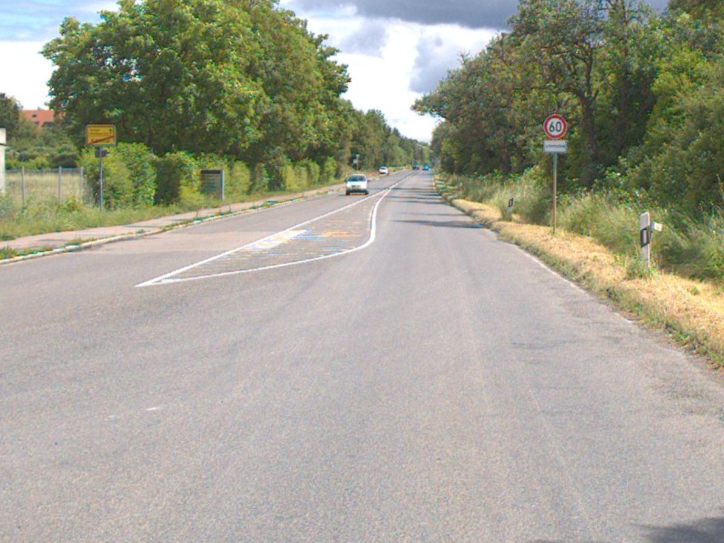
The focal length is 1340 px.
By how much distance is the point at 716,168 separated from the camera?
93.9 ft

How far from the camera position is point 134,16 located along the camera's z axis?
5853cm

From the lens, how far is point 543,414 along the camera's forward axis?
349 inches

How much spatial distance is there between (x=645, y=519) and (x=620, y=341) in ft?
22.6

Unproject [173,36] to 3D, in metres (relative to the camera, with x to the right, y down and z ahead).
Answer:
(-7.90, -9.48, 56.88)

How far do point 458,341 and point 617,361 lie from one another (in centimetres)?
187

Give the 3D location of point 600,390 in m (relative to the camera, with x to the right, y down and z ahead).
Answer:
(1.77, 0.85, 9.91)

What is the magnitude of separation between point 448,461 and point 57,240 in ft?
86.6

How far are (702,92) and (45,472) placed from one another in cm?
2811

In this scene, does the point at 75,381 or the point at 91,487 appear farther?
the point at 75,381

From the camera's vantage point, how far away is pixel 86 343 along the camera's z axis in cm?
1252

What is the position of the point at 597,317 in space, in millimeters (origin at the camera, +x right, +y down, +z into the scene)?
(2679, 507, 15144)

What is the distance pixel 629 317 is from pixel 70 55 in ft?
152

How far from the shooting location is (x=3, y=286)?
20.1m

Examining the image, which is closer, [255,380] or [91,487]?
[91,487]

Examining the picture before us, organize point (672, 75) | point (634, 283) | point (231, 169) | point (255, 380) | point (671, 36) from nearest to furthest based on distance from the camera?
point (255, 380) → point (634, 283) → point (672, 75) → point (671, 36) → point (231, 169)

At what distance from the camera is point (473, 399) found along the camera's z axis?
374 inches

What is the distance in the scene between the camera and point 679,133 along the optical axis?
1343 inches

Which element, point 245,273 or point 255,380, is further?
point 245,273

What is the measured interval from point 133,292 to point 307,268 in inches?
205

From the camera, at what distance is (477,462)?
7369 mm

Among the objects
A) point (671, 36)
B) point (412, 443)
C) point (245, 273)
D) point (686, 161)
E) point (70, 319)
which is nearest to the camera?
point (412, 443)

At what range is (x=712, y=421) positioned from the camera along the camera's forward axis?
28.1ft
